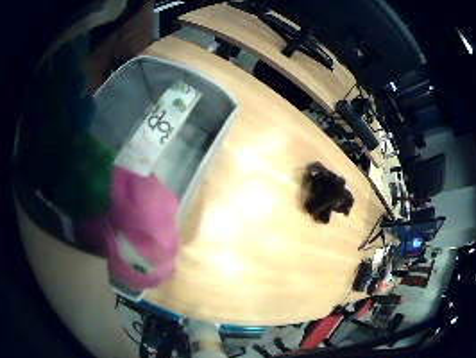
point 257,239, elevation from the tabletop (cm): 0.0
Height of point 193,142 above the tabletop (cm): 2.4
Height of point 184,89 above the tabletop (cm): 13.0
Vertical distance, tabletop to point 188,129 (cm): 2.4
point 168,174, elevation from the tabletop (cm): 2.7
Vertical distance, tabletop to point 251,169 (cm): 0.0
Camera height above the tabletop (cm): 33.6
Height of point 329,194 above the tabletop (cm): 7.9
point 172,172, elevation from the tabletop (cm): 2.6
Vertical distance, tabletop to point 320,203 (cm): 6.0
